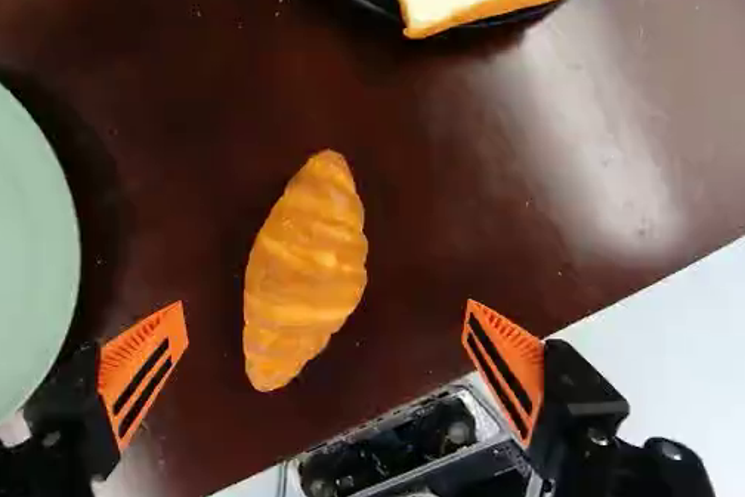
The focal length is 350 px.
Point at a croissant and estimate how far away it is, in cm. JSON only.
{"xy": [305, 275], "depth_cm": 18.1}
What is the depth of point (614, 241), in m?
0.23
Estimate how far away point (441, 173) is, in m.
0.23
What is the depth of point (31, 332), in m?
0.21
